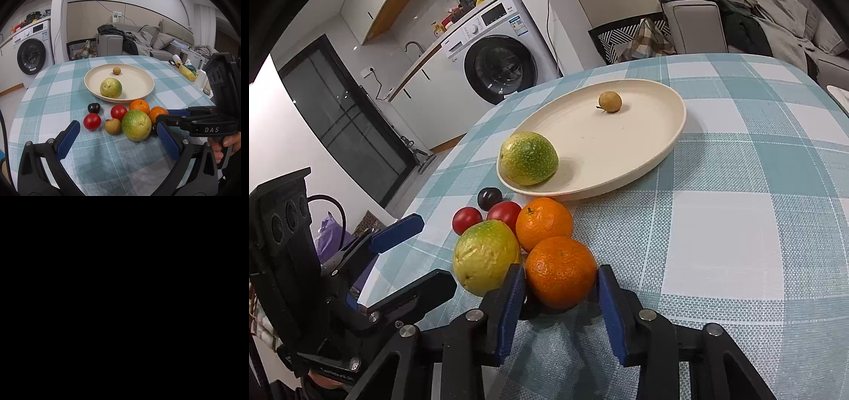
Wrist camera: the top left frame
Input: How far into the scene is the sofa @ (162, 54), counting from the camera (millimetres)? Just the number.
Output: 1164
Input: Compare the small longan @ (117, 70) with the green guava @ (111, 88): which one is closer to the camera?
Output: green guava
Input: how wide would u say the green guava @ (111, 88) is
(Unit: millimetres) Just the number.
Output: 47
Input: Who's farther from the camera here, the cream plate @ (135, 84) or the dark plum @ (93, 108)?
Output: cream plate
